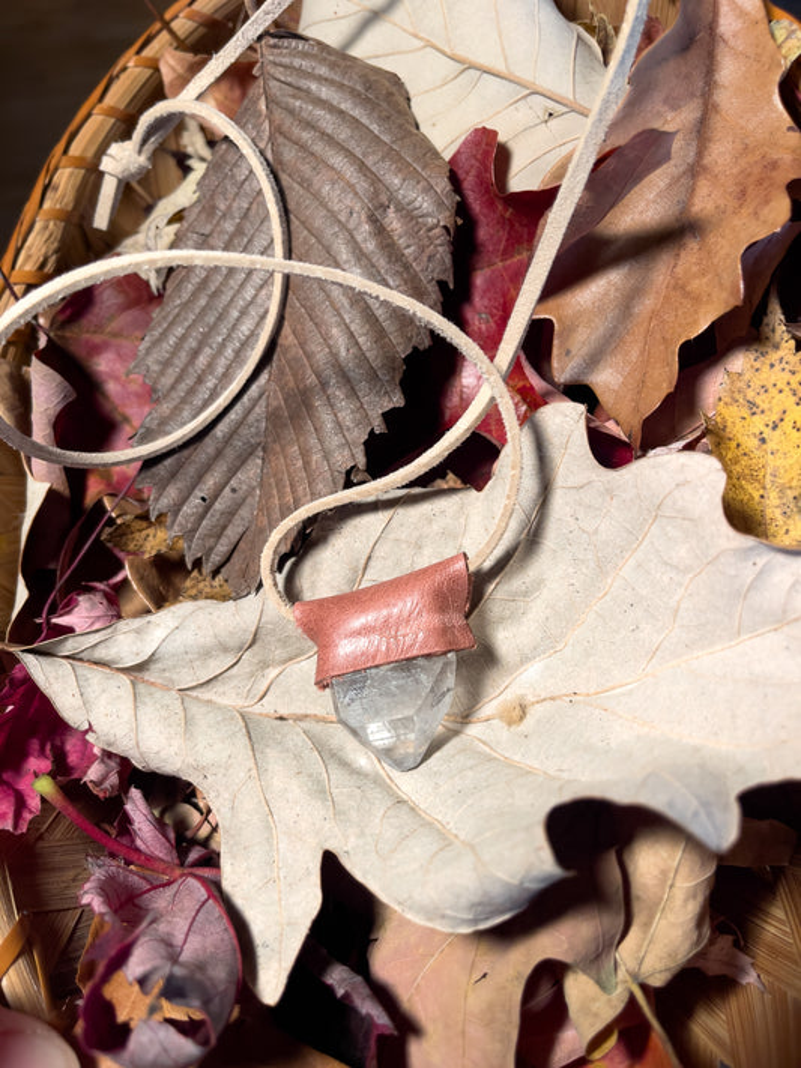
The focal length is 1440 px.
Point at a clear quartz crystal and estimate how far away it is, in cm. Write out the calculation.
Location: (397, 706)
Edges: (349, 729), (454, 676)
Apparent size = sqrt((454 - 349)**2 + (729 - 676)**2) = 118 px
True size ~ 2.0 cm
Distance = focal length * true size / apparent size = 1440 * 2.0 / 118 = 24.4 cm
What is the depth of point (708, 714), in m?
0.23
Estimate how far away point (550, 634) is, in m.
0.25
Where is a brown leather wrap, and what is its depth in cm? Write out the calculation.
Location: (389, 619)
Edges: (314, 643), (469, 595)
Apparent size = sqrt((469 - 314)**2 + (643 - 595)**2) = 162 px
True size ~ 2.7 cm
Distance = focal length * true size / apparent size = 1440 * 2.7 / 162 = 24.0 cm
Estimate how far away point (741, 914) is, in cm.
26.7
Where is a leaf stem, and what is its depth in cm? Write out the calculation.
Location: (107, 840)
Edges: (33, 787), (218, 877)
Apparent size = sqrt((218 - 33)**2 + (877 - 787)**2) = 206 px
True size ~ 3.9 cm
Distance = focal length * true size / apparent size = 1440 * 3.9 / 206 = 27.3 cm
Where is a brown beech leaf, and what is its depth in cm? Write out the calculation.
Location: (325, 328)
Edges: (212, 567), (365, 66)
Apparent size = sqrt((365 - 212)**2 + (567 - 66)**2) = 524 px
True size ~ 10.2 cm
Distance = focal length * true size / apparent size = 1440 * 10.2 / 524 = 28.0 cm
